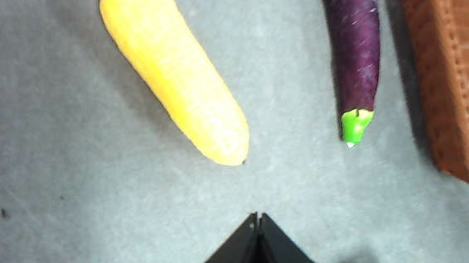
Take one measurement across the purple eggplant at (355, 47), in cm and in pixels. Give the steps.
Physical size ≈ 3.9 cm
Edges: (333, 50), (379, 45)
Size in the image = sqrt((379 - 333)^2 + (50 - 45)^2) = 46 px
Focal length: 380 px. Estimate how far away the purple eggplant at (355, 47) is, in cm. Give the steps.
Depth = focal length * physical size / size in the image = 380 * 3.9 / 46 = 32.2 cm
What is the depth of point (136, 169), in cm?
23.8
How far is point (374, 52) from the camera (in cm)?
31.5
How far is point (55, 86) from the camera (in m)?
0.224
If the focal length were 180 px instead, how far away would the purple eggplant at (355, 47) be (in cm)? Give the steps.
Depth = focal length * physical size / size in the image = 180 * 3.9 / 46 = 15.3 cm
